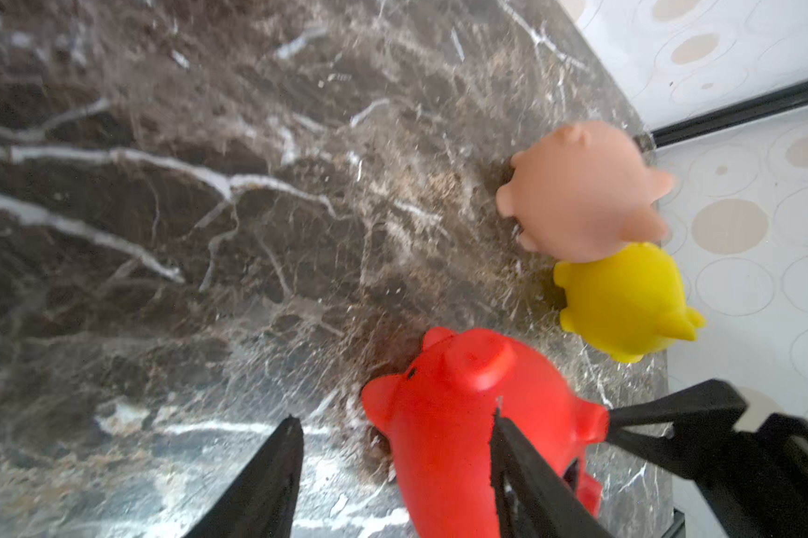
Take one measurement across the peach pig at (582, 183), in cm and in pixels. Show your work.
Real span ≈ 11.0 cm
Opposite edges: (566, 124), (603, 258)
Span in the image = √((603 - 566)² + (258 - 124)²) = 139 px
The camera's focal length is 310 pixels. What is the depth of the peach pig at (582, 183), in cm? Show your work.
Depth = focal length × real span / span in the image = 310 × 11.0 / 139 = 24.5 cm
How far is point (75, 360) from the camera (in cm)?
12.0
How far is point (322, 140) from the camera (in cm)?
19.1
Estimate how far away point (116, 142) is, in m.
0.132
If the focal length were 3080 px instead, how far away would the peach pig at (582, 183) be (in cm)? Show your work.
Depth = focal length × real span / span in the image = 3080 × 11.0 / 139 = 243.7 cm
